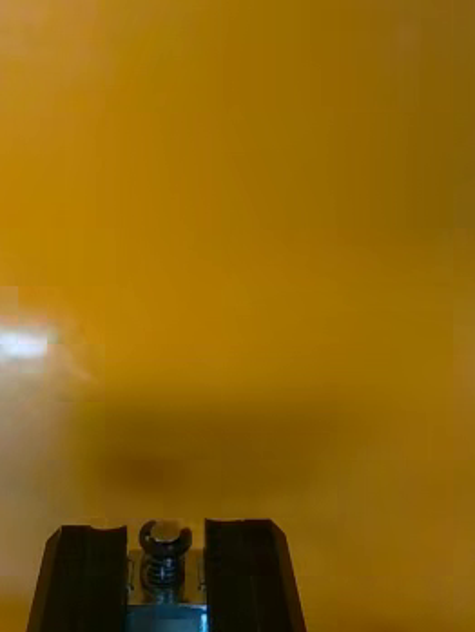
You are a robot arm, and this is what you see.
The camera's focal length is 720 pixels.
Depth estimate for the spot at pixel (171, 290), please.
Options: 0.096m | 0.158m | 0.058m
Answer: 0.096m
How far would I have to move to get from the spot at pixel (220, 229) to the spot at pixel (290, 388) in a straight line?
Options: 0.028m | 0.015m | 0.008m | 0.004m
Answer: 0.028m
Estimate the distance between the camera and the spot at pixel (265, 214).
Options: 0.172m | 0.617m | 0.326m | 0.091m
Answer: 0.091m
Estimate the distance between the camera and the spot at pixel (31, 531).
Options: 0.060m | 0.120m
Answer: 0.120m
